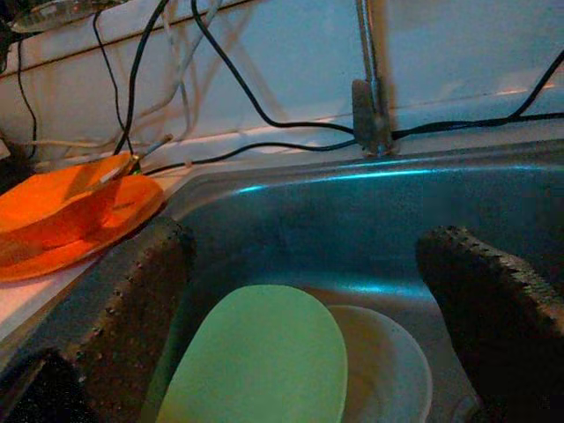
What's the distance to the surface at x=303, y=154 from the camera position? Use a full sentence.
=> The surface at x=303, y=154 lies at roughly 0.48 m from the camera.
Is the surface at x=500, y=226 nearer than 0.2 m to the camera or not? Write 1 for yes and 0 for no.
=> 0
How much depth separates the surface at x=128, y=309 from the surface at x=302, y=118? Use a full sentence.
=> The surface at x=302, y=118 is farther from the camera than the surface at x=128, y=309 by 0.41 m.
